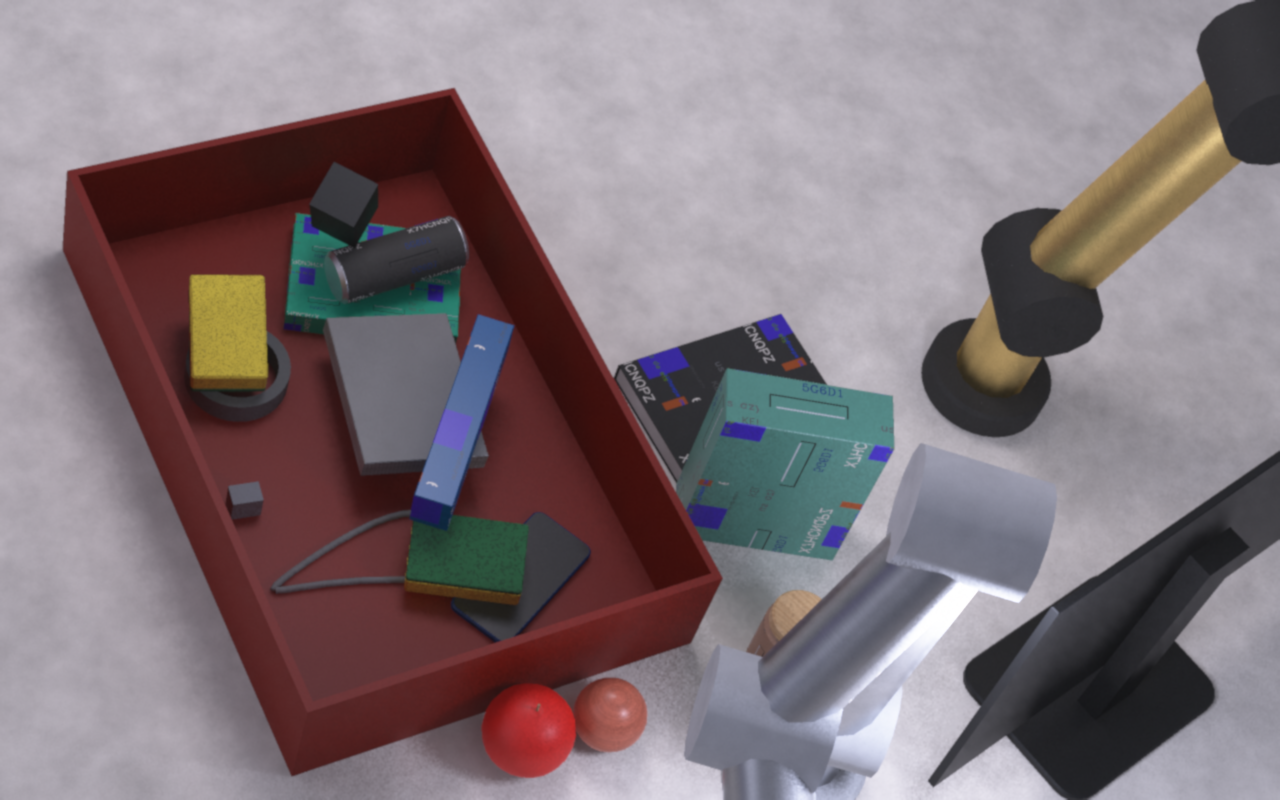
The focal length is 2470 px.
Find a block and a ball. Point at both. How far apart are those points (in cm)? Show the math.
Block: at (344, 205), depth ≈ 231.8 cm
Ball: at (610, 714), depth ≈ 216.8 cm
Gap across the image ≈ 52.4 cm
Depth gap = 231.8 − 216.8 = 15.0 cm
Total distance = √(gap across the image² + depth gap²) = √(52.4² + 15.0²) = 54.5 cm
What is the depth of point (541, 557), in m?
2.306
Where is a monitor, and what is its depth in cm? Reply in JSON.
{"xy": [1113, 649], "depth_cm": 226.9}
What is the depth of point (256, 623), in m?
2.111
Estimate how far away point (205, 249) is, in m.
2.432
